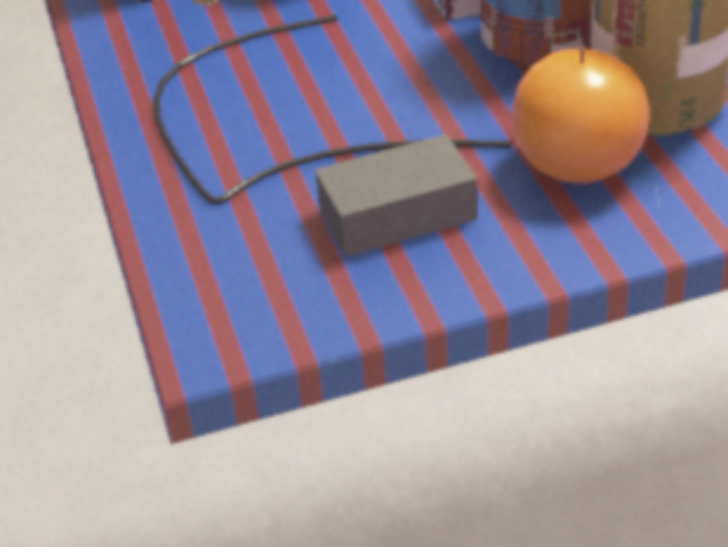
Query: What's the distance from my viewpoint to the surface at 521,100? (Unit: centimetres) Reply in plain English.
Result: Close to 81.5 centimetres.
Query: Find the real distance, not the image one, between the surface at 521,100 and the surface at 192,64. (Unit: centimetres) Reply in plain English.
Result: That's roughly 25.6 centimetres.
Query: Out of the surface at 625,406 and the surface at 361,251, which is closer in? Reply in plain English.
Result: The surface at 361,251, by the look of it.
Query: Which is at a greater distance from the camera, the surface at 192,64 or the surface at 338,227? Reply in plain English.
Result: Looks like the surface at 192,64.
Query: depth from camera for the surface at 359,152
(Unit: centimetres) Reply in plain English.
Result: Approximately 87.7 centimetres.
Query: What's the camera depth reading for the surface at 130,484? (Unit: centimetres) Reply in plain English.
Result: Close to 184.8 centimetres.
